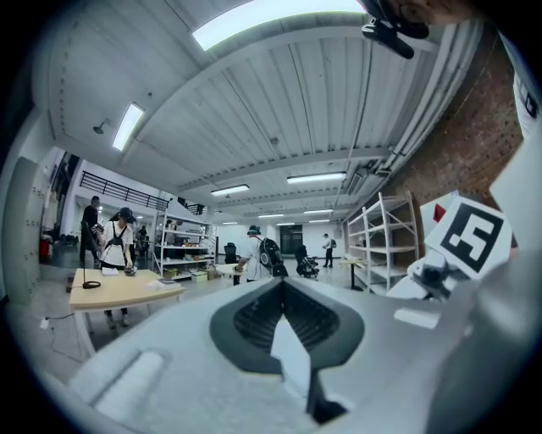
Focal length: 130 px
Operator: The surface at x=214, y=153 vs the surface at x=173, y=246: is the first one farther from the camera? Return JSON.
Robot: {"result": false}
Operator: I want to know how far the surface at x=237, y=221 is from the camera. [feet] Return JSON.
Robot: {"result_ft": 15.4}
Operator: Tell which is farther away: the surface at x=300, y=96 or the surface at x=186, y=146. Return JSON.
Robot: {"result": "surface at x=186, y=146"}
Operator: Tell me the distance from the viewpoint to the surface at x=384, y=219. [feet] Return JSON.
Robot: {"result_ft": 5.3}
Operator: Judge whether the surface at x=239, y=175 lies more than 6 feet away from the camera. Return JSON.
Robot: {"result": true}
